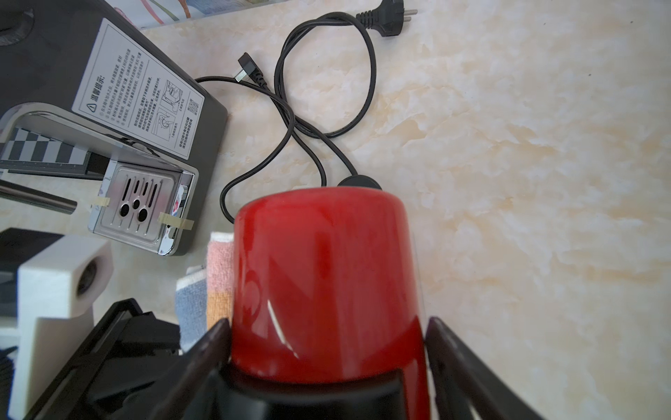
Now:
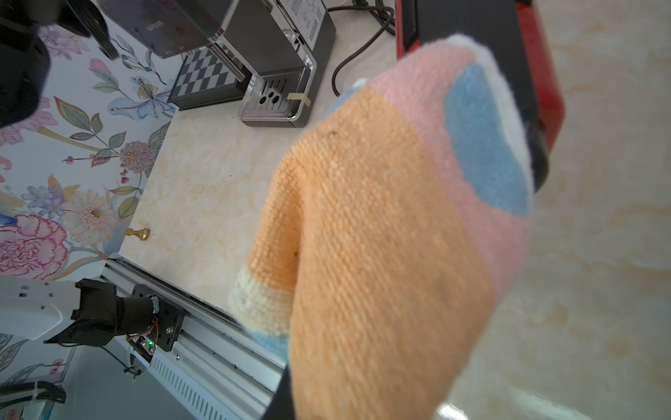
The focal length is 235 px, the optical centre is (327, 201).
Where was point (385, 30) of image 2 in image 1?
[288, 130]
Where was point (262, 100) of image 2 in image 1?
[124, 210]
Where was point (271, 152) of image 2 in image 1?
[145, 280]
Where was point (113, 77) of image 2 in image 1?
out of view
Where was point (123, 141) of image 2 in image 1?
out of view
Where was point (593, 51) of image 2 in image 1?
[504, 233]
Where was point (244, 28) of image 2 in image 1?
[63, 134]
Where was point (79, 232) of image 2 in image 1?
out of view
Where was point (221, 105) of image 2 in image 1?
[74, 181]
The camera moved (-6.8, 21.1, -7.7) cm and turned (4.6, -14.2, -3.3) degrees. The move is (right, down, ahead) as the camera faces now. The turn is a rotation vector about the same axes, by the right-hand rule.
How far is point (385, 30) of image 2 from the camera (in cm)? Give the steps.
Same point in image 1: (288, 130)
Lens distortion: small, but non-square pixels can throw off triangulation
Depth by eye ~ 40.9 cm
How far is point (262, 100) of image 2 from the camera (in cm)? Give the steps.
Same point in image 1: (124, 210)
Lens distortion: small, but non-square pixels can throw off triangulation
Depth by eye ~ 46.2 cm
